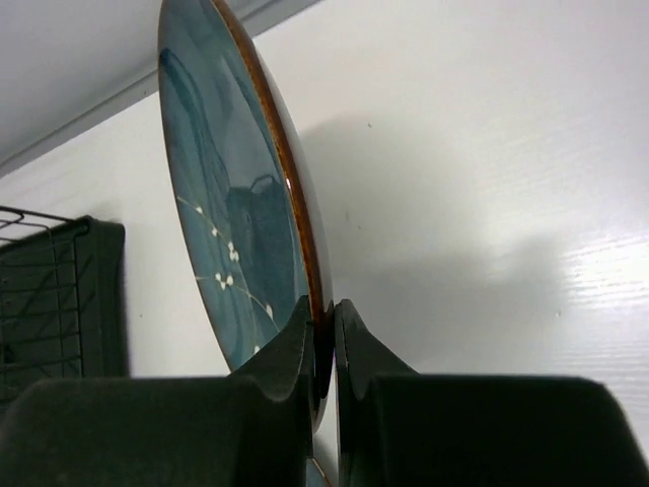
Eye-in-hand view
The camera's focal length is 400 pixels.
### Depth of pixel (112, 134) from the viewer in cm? A rough figure will do. Say it as you would aloud.
fifty-one centimetres

### What is the depth value of pixel (62, 201) in cm? A rough figure will do. Say it as you would aloud.
fifty-five centimetres

### Find the distance between pixel (594, 403) and the camera. (Unit: cm) A rough figure will do. Say it as you would aloud.
three centimetres

### Okay, pixel (488, 159) versus pixel (42, 328): which one's closer to the camera?
pixel (488, 159)

